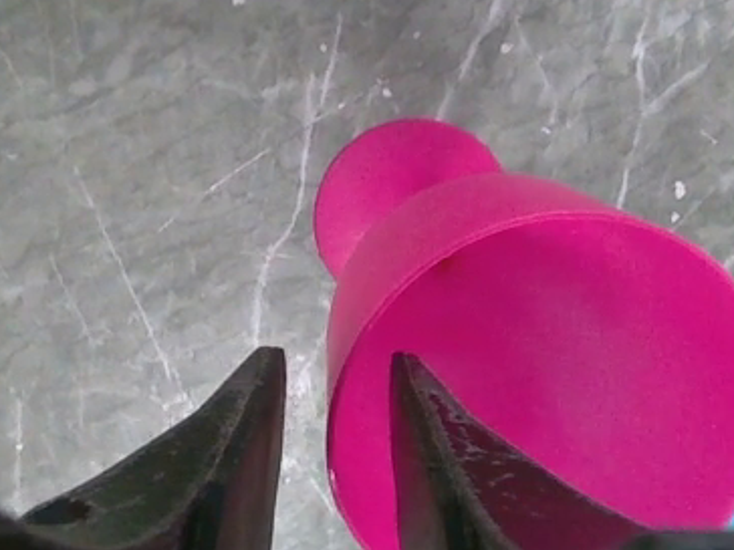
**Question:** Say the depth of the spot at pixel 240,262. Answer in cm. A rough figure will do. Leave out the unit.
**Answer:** 30

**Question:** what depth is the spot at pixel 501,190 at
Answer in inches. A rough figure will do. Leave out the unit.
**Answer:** 6

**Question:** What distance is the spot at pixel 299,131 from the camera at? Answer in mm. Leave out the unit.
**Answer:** 286

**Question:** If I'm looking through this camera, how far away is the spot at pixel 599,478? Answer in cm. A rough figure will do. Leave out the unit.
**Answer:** 17

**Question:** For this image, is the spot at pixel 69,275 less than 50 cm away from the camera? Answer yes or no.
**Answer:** Yes

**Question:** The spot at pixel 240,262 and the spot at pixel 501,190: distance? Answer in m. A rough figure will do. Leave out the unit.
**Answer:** 0.17

